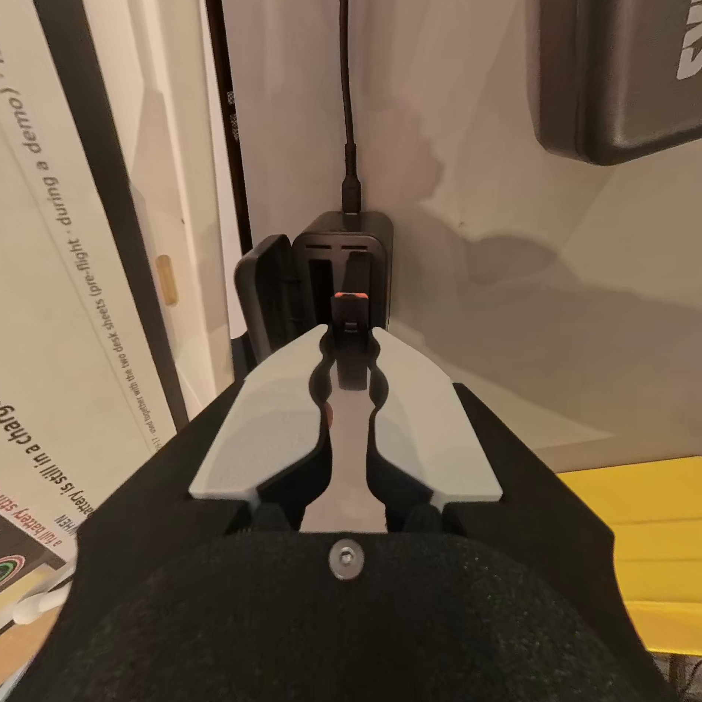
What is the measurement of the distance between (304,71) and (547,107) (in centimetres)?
11.2

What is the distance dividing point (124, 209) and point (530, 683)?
0.13 meters

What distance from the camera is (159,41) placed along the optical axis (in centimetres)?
6.1

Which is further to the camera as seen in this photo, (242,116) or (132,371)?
(242,116)

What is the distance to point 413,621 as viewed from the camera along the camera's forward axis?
42mm

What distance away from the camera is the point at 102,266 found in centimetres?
8.5

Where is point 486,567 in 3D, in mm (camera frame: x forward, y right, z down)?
(48, 22, 35)

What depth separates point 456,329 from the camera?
0.21 metres

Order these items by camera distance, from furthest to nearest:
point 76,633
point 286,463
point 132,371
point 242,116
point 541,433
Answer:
1. point 541,433
2. point 242,116
3. point 132,371
4. point 286,463
5. point 76,633

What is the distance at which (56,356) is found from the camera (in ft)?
0.29

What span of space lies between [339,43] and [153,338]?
148 mm

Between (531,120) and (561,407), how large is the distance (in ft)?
0.65

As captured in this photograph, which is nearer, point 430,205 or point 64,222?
point 64,222

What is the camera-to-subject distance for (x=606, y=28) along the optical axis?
85 millimetres

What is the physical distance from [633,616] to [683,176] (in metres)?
0.34

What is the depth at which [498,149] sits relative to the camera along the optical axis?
0.488 feet

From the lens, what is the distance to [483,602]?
0.04 meters

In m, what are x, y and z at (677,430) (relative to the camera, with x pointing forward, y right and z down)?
(0.230, 0.253, 0.062)

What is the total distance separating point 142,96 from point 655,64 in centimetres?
13.5

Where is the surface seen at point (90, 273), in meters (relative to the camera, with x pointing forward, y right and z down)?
(0.084, -0.073, -0.022)

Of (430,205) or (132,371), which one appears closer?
(132,371)

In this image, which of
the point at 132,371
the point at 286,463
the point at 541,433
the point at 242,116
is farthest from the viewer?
the point at 541,433

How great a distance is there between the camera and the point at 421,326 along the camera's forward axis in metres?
0.22
